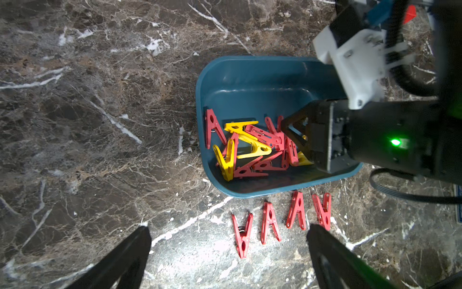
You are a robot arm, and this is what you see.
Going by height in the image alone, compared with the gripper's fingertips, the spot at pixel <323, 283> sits lower.
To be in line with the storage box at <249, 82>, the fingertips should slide 4 centimeters right.
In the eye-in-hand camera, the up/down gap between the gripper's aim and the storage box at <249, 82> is 5 centimeters up.
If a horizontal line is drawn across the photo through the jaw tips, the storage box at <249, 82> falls above it.
